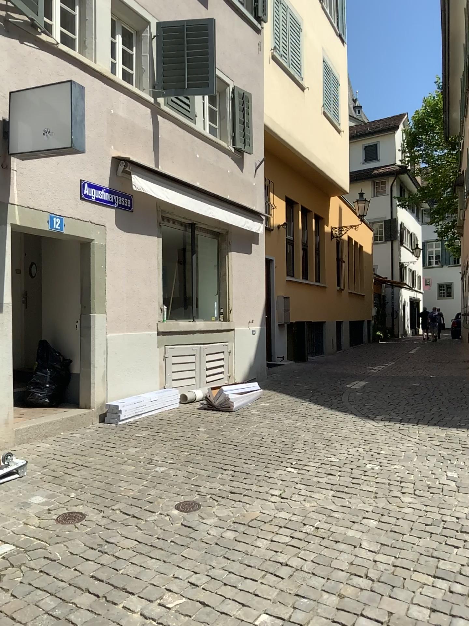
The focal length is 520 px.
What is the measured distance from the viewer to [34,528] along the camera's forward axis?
3174 millimetres

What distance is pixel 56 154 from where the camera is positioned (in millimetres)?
4602

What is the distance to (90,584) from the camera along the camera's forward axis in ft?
8.44

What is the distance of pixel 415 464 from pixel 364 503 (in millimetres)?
1089

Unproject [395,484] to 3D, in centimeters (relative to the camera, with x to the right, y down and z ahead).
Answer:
(126, 135, 409)

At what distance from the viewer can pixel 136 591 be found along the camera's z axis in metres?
2.53

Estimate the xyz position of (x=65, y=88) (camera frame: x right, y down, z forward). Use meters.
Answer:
(-1.50, -1.97, 4.62)

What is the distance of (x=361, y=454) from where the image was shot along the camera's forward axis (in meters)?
4.76

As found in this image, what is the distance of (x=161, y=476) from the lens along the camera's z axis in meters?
4.15

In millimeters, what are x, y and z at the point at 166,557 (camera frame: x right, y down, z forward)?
(-381, 1352, 2863)

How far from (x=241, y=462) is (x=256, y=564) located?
1682 millimetres

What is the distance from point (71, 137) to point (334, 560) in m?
3.93

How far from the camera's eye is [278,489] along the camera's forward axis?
154 inches

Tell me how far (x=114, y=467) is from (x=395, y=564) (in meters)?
2.45

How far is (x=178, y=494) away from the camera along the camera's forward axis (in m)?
3.79

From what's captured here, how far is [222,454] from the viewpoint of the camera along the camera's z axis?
15.4 ft
